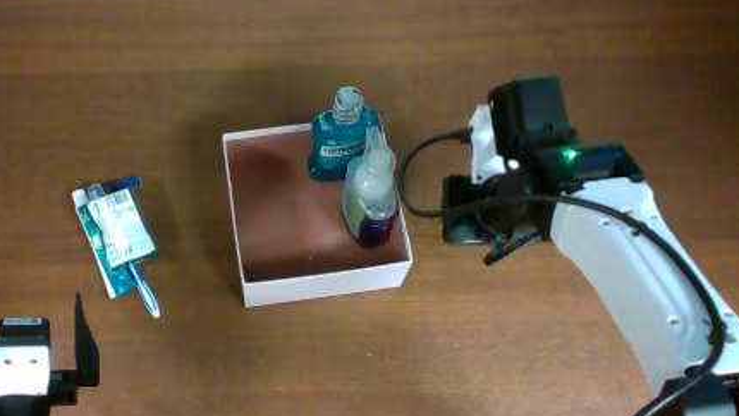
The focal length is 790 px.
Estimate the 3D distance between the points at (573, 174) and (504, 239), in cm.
19.5
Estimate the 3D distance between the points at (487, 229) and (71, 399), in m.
0.43
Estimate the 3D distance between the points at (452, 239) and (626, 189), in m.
0.21
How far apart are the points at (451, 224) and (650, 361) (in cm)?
29.5
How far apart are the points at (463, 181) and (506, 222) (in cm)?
7.5
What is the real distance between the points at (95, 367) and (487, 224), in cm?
39.4
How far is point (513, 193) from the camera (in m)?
0.63
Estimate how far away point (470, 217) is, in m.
0.77
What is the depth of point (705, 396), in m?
0.43
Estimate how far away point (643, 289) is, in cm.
50.1
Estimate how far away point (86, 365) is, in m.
0.73
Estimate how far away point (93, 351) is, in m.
0.72
